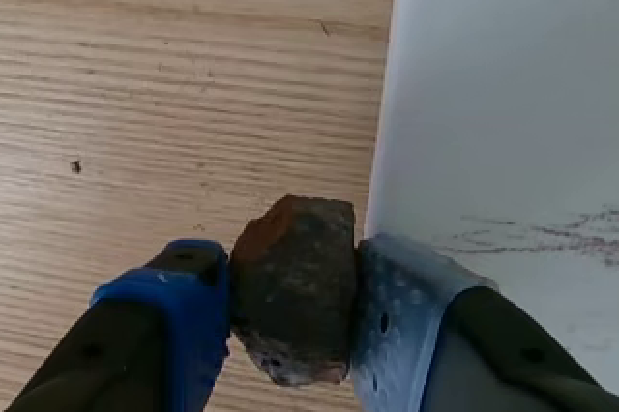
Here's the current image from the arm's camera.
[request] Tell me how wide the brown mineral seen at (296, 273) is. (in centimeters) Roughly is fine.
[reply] 2
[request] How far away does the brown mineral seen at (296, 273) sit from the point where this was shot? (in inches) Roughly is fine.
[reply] 5
